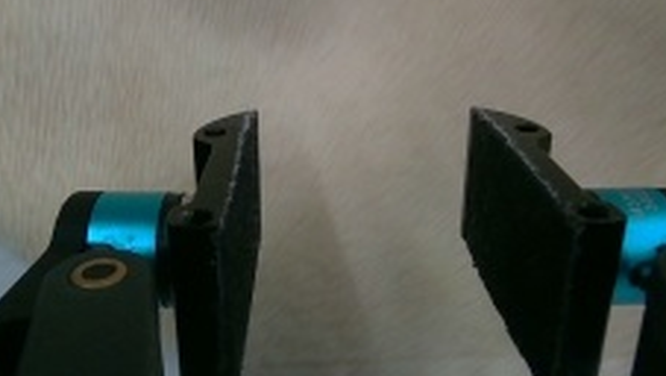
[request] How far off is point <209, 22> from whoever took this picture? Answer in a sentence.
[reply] I'd say 14.8 centimetres.
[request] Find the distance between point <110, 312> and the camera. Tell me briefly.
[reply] 6.3 centimetres from the camera.
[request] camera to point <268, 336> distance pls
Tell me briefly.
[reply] Estimated at 12.0 centimetres.
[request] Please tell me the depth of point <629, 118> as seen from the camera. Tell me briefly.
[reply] Estimated at 13.2 centimetres.
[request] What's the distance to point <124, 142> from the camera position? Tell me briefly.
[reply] Around 14.0 centimetres.
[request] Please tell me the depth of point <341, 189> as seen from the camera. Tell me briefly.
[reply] Around 13.2 centimetres.
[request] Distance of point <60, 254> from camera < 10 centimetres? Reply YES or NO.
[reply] YES.
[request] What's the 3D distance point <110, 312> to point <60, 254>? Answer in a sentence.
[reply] That's roughly 1.7 centimetres.
